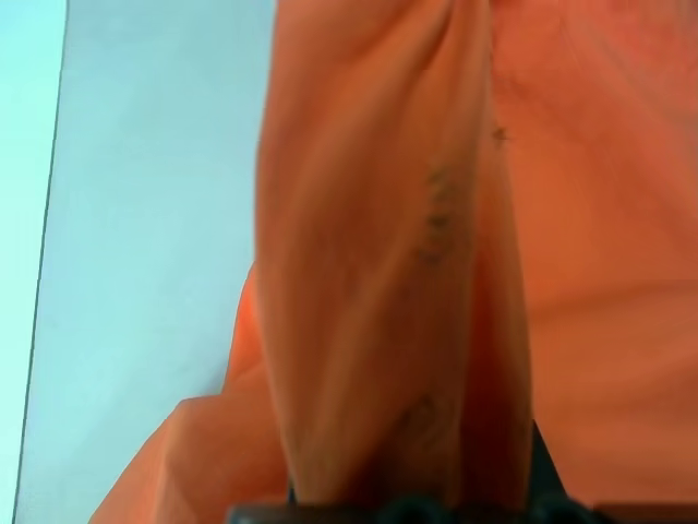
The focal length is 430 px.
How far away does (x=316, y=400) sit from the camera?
7.1 cm

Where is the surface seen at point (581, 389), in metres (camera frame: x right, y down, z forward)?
(0.080, 0.042, 0.144)

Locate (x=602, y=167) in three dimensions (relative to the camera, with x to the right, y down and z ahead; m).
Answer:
(0.108, -0.041, 0.179)

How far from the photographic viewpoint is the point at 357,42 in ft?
0.472

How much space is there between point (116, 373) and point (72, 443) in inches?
1.44

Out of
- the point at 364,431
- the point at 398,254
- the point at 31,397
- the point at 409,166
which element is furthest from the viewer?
the point at 31,397

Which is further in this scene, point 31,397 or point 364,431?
point 31,397

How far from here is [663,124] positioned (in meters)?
0.176

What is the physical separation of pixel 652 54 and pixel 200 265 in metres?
0.234

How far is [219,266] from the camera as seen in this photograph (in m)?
0.222

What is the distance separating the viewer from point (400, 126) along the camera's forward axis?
0.123 metres

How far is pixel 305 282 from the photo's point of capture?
0.100 meters

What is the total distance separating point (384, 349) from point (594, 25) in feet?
0.649

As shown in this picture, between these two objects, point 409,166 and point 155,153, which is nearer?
point 409,166

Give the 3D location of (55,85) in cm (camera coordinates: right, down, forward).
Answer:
(-20.4, -12.5, 29.8)

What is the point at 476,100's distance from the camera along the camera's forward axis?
0.145 metres

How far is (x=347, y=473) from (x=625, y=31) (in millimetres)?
220

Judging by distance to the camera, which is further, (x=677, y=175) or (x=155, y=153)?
(x=155, y=153)

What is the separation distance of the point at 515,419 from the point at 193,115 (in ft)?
0.851

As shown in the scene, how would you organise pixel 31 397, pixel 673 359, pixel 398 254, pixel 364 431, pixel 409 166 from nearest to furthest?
1. pixel 364 431
2. pixel 398 254
3. pixel 409 166
4. pixel 673 359
5. pixel 31 397

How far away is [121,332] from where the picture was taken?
0.720 feet

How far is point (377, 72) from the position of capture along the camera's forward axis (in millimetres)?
133

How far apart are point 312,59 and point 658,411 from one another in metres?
0.166
